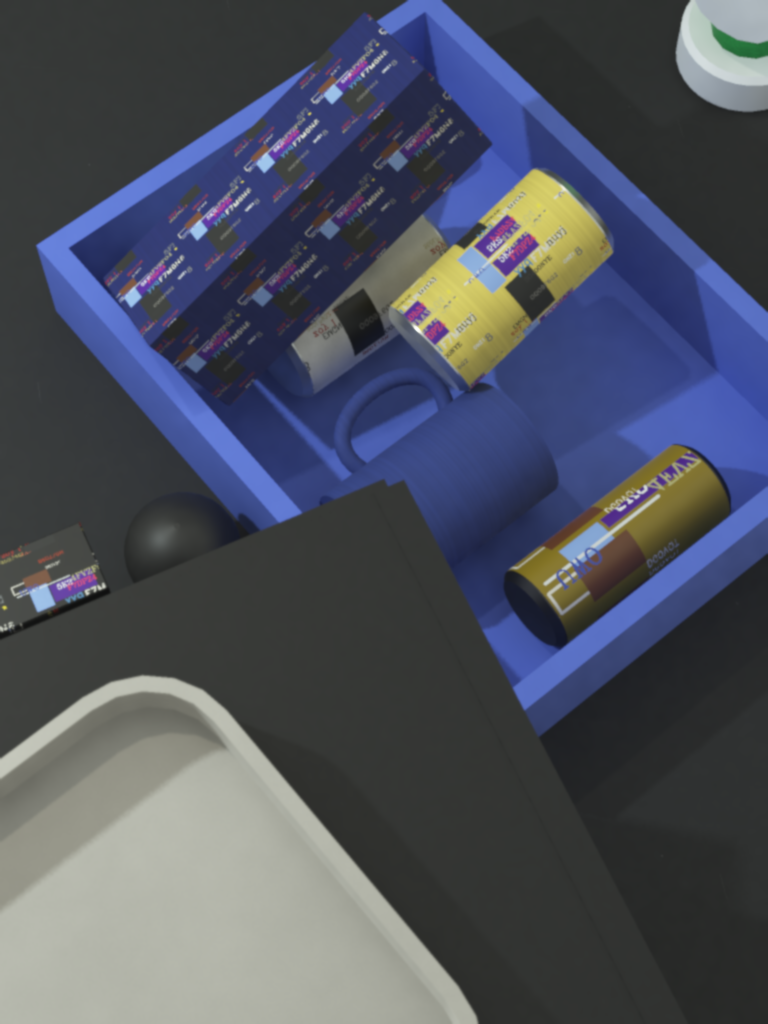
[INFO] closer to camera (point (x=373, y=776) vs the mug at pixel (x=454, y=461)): Point (x=373, y=776).
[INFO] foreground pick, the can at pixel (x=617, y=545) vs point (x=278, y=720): Point (x=278, y=720).
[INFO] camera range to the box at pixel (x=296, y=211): 105.9cm.
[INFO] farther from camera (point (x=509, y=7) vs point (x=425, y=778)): Point (x=509, y=7).
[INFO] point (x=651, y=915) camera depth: 106.8cm.
